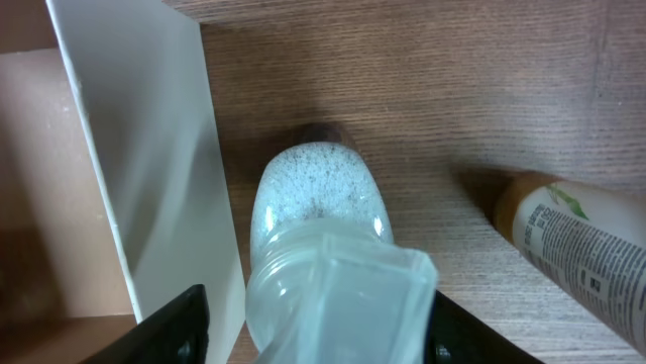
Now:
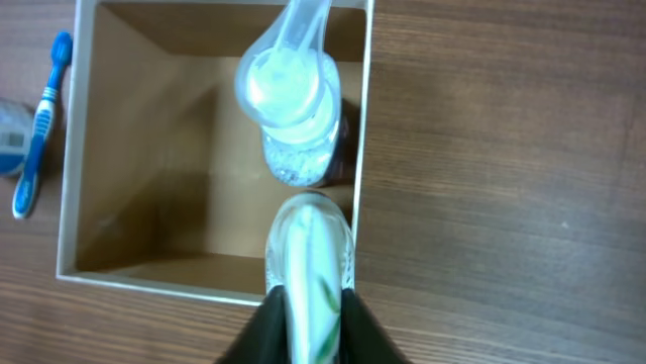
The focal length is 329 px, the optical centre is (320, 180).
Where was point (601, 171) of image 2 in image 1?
[562, 122]
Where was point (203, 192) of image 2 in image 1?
[41, 252]
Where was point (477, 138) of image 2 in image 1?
[383, 107]
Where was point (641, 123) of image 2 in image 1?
[619, 39]
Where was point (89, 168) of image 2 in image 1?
out of view
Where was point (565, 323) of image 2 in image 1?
[526, 319]
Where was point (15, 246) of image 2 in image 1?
out of view
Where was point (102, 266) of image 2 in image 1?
out of view
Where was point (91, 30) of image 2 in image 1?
out of view
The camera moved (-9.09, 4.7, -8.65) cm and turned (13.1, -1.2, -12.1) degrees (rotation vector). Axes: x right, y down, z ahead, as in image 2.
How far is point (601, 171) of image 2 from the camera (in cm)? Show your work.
Match in image 1: (562, 122)
Lens distortion: small
Without the rotation = (562, 122) rotated by (-13.1, 1.2, 12.1) degrees = (573, 251)
Parallax in y = 251 − 171 = 80 px
Pixels from centre = 251 − 180 = 71 px
Depth = (focal length × move down − pixels from centre × move ahead) / parallax = (329 × 4.7 − 71 × (-8.65)) / 80 = (1546.3 − (-614.15)) / 80 = 2160.45 / 80 = 27.0 cm
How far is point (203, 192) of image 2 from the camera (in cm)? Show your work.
Match in image 1: (41, 252)
Lens distortion: small
Without the rotation = (41, 252) rotated by (-13.1, 1.2, 12.1) degrees = (20, 269)
Parallax in x = 20 − 203 = -183 px
Pixels from centre = 20 − 320 = -300 px
Depth = (focal length × move right − pixels from centre × move ahead) / parallax = (329 × (-9.09) − (-300) × (-8.65)) / (-183) = (-2990.61 − 2595) / (-183) = -5585.61 / (-183) = 30.5 cm
